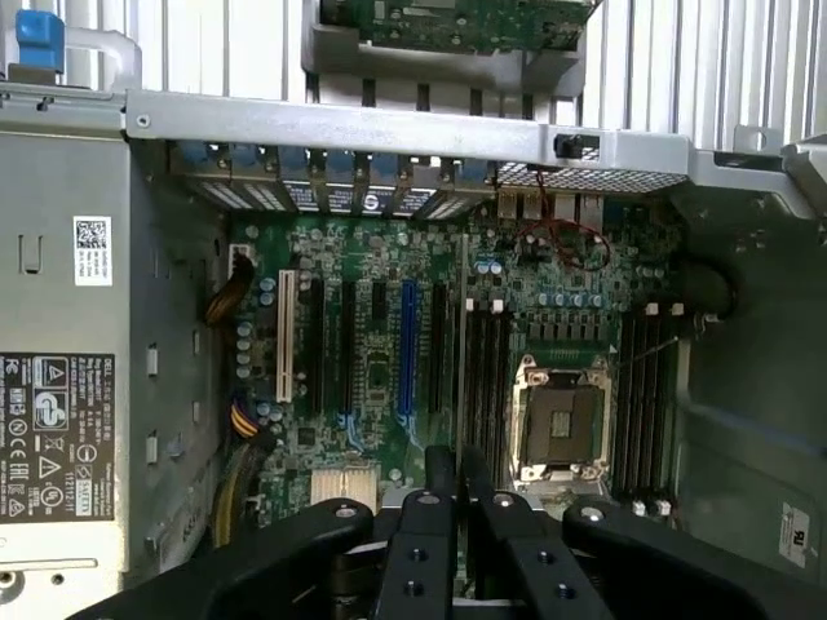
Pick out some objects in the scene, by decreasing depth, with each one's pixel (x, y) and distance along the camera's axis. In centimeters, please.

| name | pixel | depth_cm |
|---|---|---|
| red wire | [548, 221] | 35.9 |
| green circuit board | [390, 314] | 35.3 |
| green circuit board | [449, 26] | 31.9 |
| blue plastic clip | [472, 169] | 23.5 |
| blue plastic clip | [385, 165] | 22.3 |
| blue plastic clip | [293, 163] | 21.7 |
| blue plastic clip | [194, 153] | 21.6 |
| blue plastic clip | [243, 155] | 21.6 |
| blue plastic clip | [40, 35] | 18.5 |

